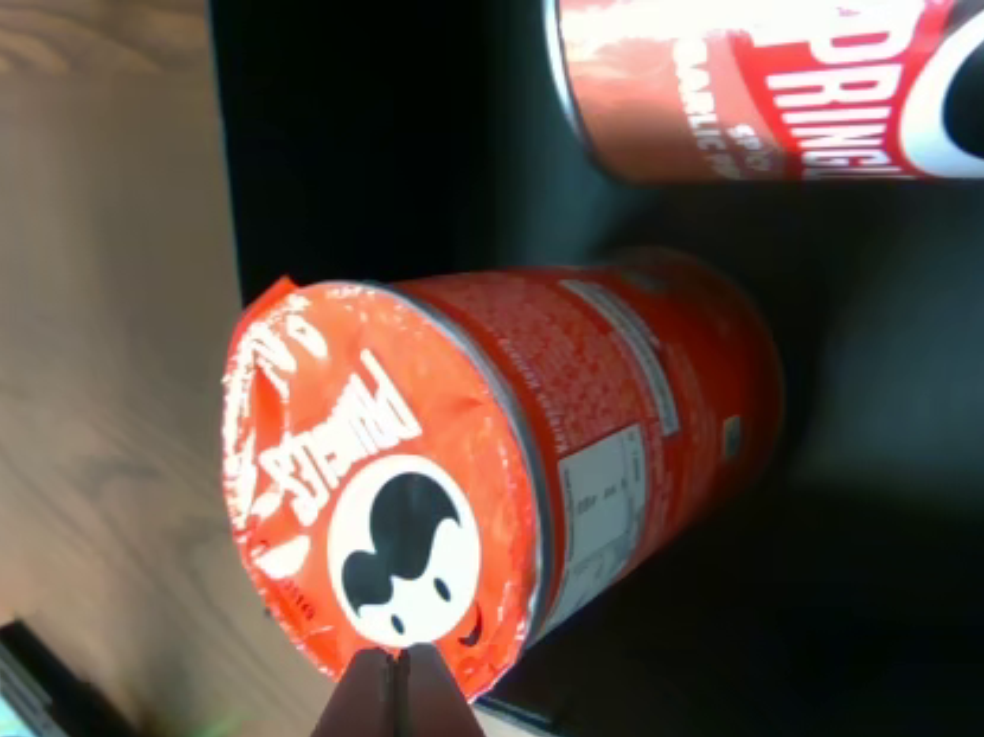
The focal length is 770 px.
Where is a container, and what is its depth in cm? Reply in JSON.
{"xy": [496, 423], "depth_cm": 10.4}
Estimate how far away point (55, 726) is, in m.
0.49
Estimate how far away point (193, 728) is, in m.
0.42
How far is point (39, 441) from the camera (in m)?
0.47
